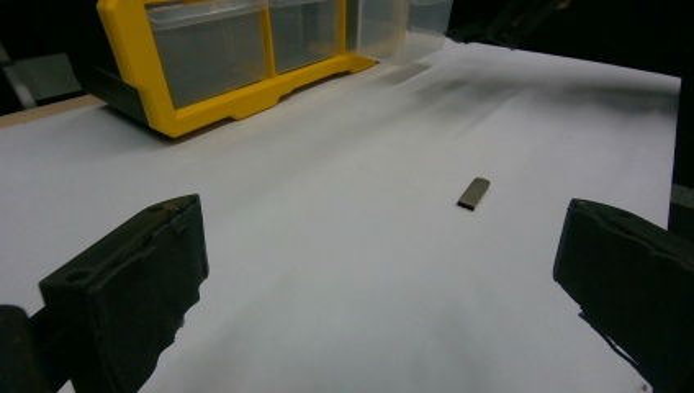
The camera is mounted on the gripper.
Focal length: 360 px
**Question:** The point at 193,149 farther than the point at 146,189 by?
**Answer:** About 4.6 centimetres.

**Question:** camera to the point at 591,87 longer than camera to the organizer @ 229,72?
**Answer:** Yes.

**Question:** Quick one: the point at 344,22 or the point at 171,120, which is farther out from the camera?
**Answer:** The point at 344,22.

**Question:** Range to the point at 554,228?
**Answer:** About 22.8 centimetres.

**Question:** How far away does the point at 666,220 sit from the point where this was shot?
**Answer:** About 23.8 centimetres.

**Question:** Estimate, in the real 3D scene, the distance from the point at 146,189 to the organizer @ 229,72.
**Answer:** About 14.2 centimetres.

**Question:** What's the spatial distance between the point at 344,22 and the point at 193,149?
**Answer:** About 25.5 centimetres.

